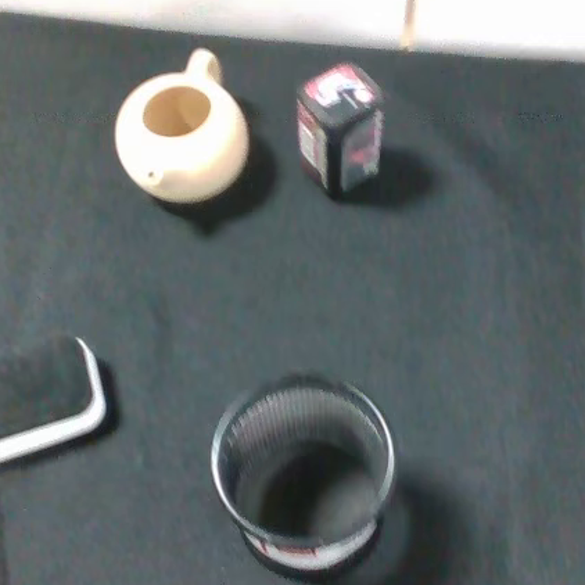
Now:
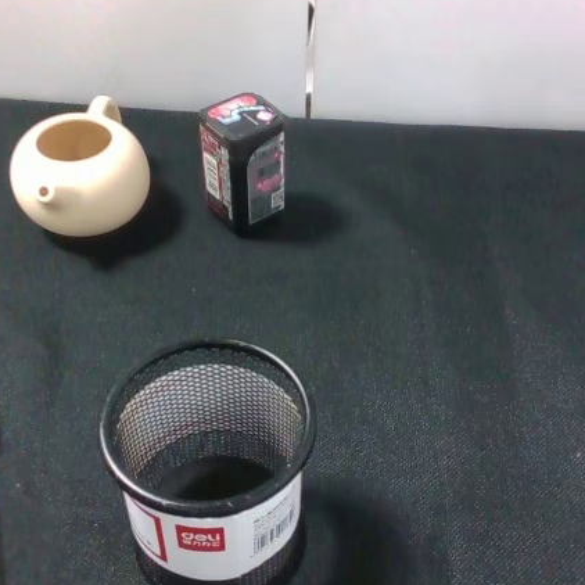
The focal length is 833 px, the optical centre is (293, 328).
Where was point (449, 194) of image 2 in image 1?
[544, 152]
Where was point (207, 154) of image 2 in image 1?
[303, 124]
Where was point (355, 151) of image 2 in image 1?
[451, 96]
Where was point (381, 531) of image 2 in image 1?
[450, 517]
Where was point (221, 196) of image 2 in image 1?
[316, 165]
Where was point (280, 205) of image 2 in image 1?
[374, 171]
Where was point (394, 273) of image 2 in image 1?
[480, 246]
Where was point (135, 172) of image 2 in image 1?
[234, 145]
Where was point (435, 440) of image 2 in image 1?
[505, 430]
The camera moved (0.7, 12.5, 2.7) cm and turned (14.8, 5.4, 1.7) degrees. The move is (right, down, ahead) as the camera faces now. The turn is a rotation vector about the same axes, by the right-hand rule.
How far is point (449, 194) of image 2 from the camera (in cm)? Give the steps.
In image 1: (544, 152)
Lens distortion: small
With the camera's turn undone = (544, 152) rotated by (-14.8, -5.4, -1.7) degrees = (454, 365)
Disparity in y = 365 - 194 = 171 px
Pixels from centre = 365 - 328 = 37 px
Depth = (focal length * move down - pixels from centre * move ahead) / disparity = (833 * 12.5 - 37 * 2.7) / 171 = (10412.5 - 99.9) / 171 = 10312.6 / 171 = 60.3 cm
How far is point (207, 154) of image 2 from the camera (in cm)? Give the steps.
In image 1: (303, 124)
Lens distortion: small
With the camera's turn undone = (303, 124) rotated by (-14.8, -5.4, -1.7) degrees = (222, 344)
Disparity in y = 344 - 154 = 190 px
Pixels from centre = 344 - 328 = 16 px
Depth = (focal length * move down - pixels from centre * move ahead) / disparity = (833 * 12.5 - 16 * 2.7) / 190 = (10412.5 - 43.2) / 190 = 10369.3 / 190 = 54.6 cm
